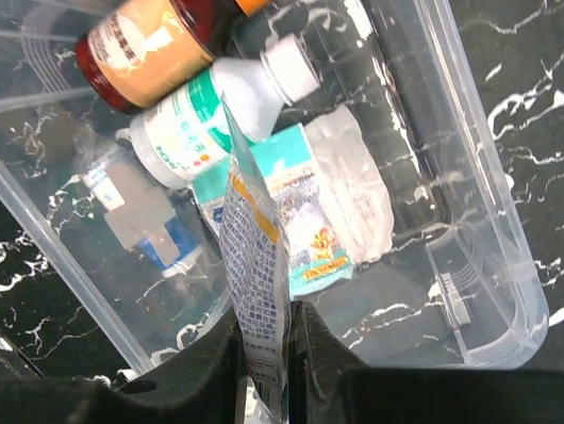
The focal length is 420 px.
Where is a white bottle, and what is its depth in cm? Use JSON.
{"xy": [181, 135], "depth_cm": 21.2}
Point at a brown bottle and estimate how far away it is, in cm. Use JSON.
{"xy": [150, 45], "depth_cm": 19.6}
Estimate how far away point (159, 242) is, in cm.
23.2
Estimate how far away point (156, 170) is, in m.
0.221
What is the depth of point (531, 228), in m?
0.258
